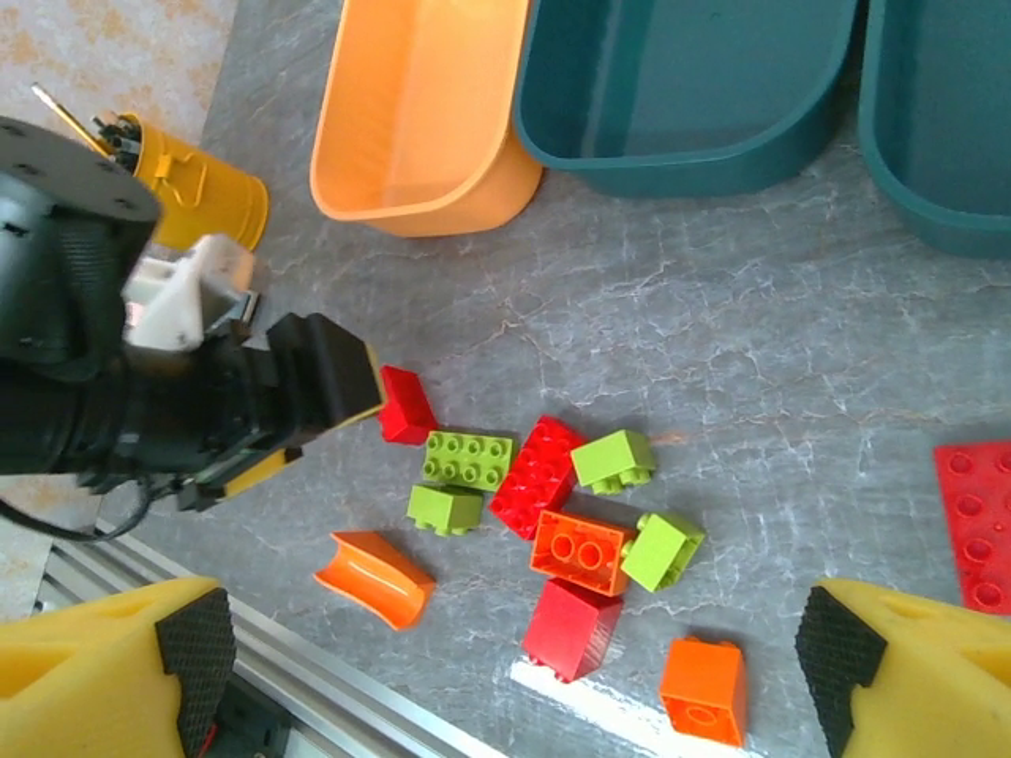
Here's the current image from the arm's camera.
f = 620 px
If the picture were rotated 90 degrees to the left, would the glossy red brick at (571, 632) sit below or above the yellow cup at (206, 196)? above
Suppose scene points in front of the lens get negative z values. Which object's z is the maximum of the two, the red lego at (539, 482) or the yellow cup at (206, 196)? the red lego
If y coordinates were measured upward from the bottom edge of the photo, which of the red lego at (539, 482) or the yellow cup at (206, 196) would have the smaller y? the red lego
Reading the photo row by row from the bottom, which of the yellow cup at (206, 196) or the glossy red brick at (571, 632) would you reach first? the glossy red brick
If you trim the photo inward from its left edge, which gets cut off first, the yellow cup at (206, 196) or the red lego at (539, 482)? the yellow cup
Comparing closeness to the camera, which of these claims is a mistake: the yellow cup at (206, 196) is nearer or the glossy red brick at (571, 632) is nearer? the yellow cup is nearer
